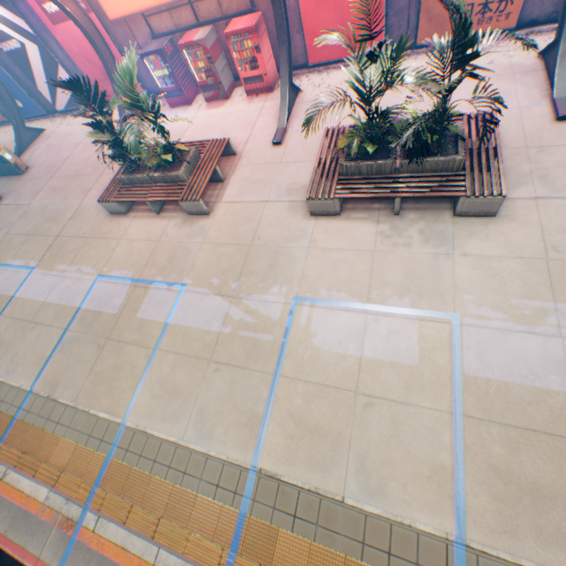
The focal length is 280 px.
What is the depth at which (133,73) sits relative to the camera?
683 cm

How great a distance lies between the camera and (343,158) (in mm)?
6555

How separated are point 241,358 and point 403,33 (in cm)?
1113

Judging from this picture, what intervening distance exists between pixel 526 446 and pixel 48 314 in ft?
36.0

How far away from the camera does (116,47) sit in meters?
11.5

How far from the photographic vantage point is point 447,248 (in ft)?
18.9

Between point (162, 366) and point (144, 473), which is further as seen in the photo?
point (162, 366)

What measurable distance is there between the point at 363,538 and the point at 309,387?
2162 millimetres

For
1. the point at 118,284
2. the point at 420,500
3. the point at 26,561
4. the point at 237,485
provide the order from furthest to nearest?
1. the point at 118,284
2. the point at 26,561
3. the point at 237,485
4. the point at 420,500

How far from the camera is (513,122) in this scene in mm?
6906

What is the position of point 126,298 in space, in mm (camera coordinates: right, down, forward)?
(-4169, 411, 7516)

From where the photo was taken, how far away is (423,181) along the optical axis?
6020 mm

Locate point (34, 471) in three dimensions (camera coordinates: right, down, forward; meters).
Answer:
(-5.11, 3.89, 5.83)

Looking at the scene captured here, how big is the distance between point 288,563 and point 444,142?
810cm

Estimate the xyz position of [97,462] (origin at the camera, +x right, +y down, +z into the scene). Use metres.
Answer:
(-3.65, 3.54, 5.57)

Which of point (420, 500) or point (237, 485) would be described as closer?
point (420, 500)

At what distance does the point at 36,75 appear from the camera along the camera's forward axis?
1359 centimetres

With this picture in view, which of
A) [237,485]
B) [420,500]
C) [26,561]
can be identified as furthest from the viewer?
[26,561]

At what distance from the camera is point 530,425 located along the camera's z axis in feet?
13.5

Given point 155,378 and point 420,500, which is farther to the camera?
point 155,378

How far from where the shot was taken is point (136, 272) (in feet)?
25.9

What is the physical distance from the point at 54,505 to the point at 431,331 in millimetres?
7799

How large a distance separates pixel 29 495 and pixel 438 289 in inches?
355
